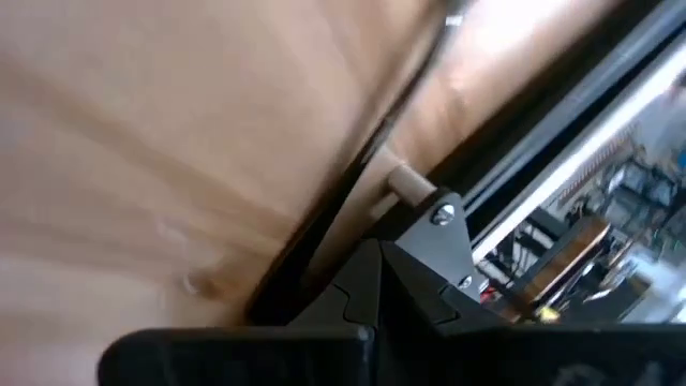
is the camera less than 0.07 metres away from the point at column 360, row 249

no

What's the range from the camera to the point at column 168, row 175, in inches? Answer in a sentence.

The point at column 168, row 175 appears at a camera distance of 3.3 inches.

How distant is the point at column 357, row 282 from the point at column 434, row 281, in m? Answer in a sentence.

Between the point at column 434, row 281 and the point at column 357, row 282, the distance is 0.017 metres.

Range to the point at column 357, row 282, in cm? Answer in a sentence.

The point at column 357, row 282 sits 7.5 centimetres from the camera.

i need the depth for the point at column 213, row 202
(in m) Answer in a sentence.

The point at column 213, row 202 lies at roughly 0.098 metres from the camera.

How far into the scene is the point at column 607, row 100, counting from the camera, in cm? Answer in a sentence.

The camera sees the point at column 607, row 100 at a depth of 20.8 centimetres.

